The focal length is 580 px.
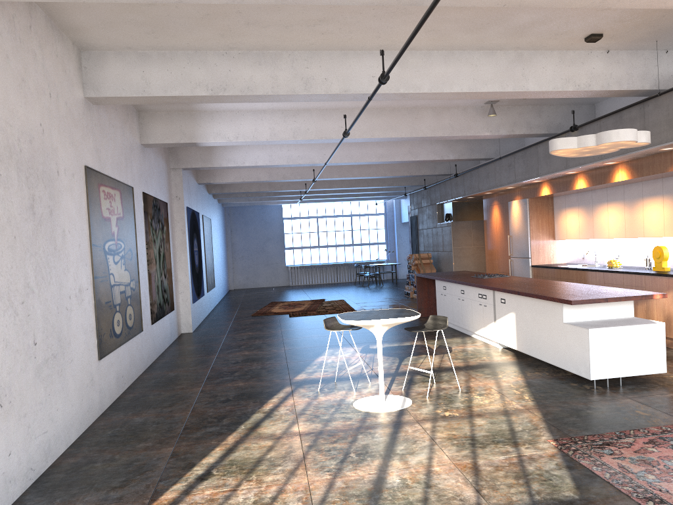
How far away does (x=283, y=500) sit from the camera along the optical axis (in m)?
3.93

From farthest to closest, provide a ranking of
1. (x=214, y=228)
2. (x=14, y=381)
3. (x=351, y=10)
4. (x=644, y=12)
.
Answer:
(x=214, y=228) > (x=644, y=12) > (x=351, y=10) > (x=14, y=381)

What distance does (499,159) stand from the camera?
1203cm

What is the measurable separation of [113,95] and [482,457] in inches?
211

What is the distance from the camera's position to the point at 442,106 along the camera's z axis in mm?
10034

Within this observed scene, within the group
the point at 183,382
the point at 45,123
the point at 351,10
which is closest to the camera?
the point at 45,123

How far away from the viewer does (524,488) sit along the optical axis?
3.91 m

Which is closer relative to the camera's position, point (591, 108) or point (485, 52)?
point (485, 52)

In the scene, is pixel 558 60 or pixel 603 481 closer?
pixel 603 481

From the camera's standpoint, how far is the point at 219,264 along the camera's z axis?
66.6 ft

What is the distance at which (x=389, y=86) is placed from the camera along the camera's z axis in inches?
273

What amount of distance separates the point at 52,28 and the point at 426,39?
3.83 metres

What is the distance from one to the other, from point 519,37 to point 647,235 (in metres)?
4.30

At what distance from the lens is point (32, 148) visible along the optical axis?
191 inches

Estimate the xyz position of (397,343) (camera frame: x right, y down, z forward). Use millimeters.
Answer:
(611, 1303, 9683)

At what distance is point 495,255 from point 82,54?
1014 centimetres

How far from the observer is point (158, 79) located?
6.51 meters

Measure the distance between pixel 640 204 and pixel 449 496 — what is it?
7.22 meters

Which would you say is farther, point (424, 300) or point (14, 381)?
point (424, 300)

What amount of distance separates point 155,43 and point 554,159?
21.9 ft

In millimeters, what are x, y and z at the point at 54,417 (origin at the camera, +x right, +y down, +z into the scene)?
(-2627, 1306, 4981)

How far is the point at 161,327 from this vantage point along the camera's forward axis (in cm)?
1009

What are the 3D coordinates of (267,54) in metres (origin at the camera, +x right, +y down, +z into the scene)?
(-1.08, -2.43, 6.70)
